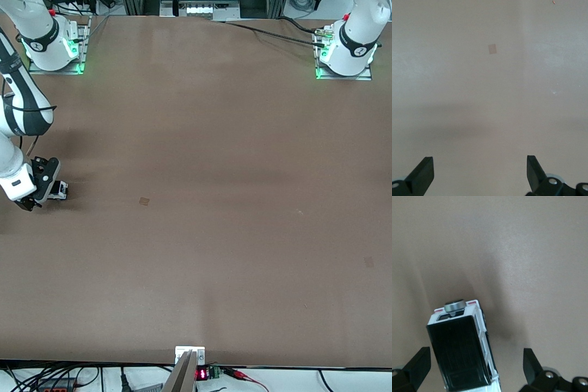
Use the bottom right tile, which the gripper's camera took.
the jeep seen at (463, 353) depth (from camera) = 5.3in
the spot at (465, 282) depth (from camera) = 7.2in
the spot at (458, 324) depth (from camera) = 5.2in
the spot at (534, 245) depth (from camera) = 7.1in
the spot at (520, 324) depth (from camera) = 7.5in
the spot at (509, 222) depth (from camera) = 7.0in
